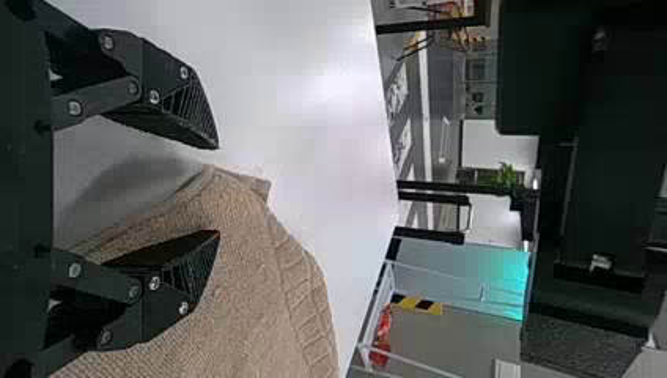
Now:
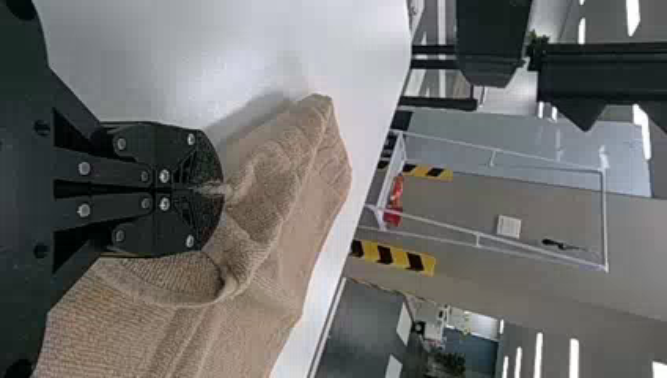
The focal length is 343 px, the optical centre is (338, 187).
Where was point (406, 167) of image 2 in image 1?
[395, 298]
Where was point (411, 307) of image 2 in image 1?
out of view
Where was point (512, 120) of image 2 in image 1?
[498, 254]
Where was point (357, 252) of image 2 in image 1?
out of view
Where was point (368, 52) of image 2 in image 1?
[355, 218]
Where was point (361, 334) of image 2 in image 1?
out of view
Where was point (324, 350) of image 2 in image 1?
out of view
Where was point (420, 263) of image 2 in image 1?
out of view
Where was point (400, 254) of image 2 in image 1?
out of view
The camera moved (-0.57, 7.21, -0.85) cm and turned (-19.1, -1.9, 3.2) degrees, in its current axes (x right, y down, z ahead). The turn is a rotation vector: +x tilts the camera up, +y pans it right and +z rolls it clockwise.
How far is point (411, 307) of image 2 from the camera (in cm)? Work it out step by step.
Same point in image 1: out of view, so can't triangulate
Depth by eye ≈ 709.3 cm
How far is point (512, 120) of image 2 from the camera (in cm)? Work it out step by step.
Same point in image 1: (498, 254)
Lens distortion: small
Corrected for the turn = (498, 254) rotated by (19.1, 1.9, -3.2) degrees = (512, 129)
Shift in y = 129 - 120 = 9 px, too small to triangulate
Depth by eye ≈ 235.0 cm
